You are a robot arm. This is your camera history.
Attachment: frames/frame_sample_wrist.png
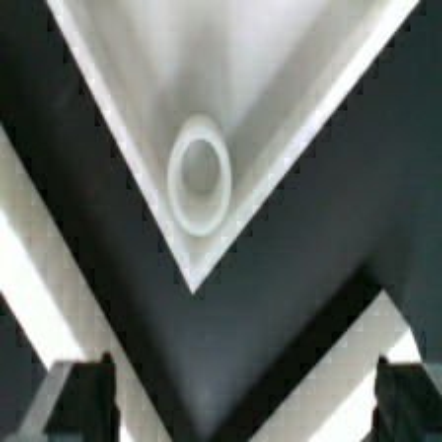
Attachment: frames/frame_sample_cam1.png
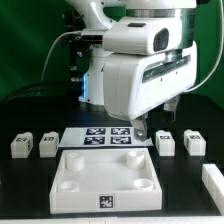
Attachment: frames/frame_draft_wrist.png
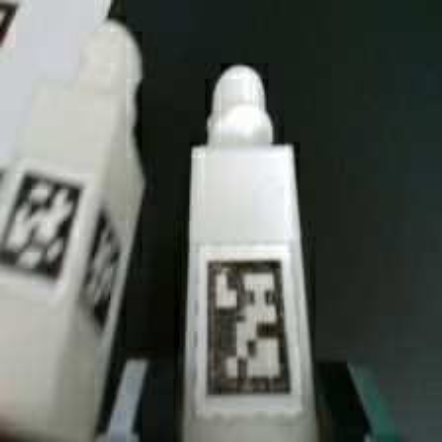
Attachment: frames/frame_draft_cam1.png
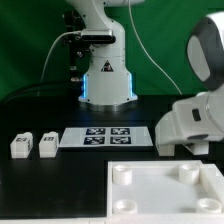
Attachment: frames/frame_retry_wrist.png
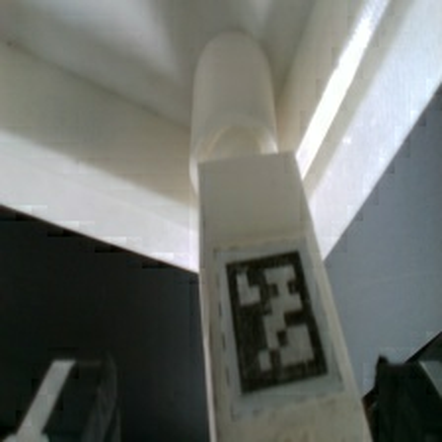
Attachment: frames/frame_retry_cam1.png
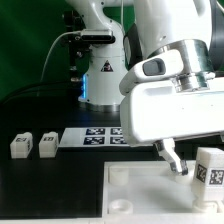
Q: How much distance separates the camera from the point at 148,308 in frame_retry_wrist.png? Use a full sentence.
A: From the lens, the point at 148,308 in frame_retry_wrist.png is about 22.0 cm away.
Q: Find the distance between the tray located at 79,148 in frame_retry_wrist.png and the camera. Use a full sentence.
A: The tray located at 79,148 in frame_retry_wrist.png lies at roughly 11.5 cm from the camera.
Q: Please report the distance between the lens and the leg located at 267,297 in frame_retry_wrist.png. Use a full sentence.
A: In camera coordinates, the leg located at 267,297 in frame_retry_wrist.png has a depth of 7.6 cm.
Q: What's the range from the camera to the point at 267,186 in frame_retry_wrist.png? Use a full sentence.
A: From where the picture was taken, the point at 267,186 in frame_retry_wrist.png is about 9.0 cm away.
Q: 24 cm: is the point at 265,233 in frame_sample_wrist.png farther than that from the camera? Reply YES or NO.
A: NO
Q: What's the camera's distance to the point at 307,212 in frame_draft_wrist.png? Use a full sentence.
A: The camera is separated from the point at 307,212 in frame_draft_wrist.png by 13.7 cm.
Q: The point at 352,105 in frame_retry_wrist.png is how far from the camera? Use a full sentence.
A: The camera is separated from the point at 352,105 in frame_retry_wrist.png by 10.0 cm.
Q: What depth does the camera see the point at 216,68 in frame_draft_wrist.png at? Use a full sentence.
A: The distance from the camera to the point at 216,68 in frame_draft_wrist.png is 16.0 cm.
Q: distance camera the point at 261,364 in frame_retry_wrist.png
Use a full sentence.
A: In camera coordinates, the point at 261,364 in frame_retry_wrist.png has a depth of 6.9 cm.
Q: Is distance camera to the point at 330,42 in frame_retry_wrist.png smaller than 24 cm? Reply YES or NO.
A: YES
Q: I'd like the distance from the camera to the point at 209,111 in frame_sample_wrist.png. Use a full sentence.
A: Judging by eye, the point at 209,111 in frame_sample_wrist.png is 17.3 cm from the camera.
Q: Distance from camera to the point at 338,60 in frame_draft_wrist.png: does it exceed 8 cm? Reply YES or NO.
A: YES
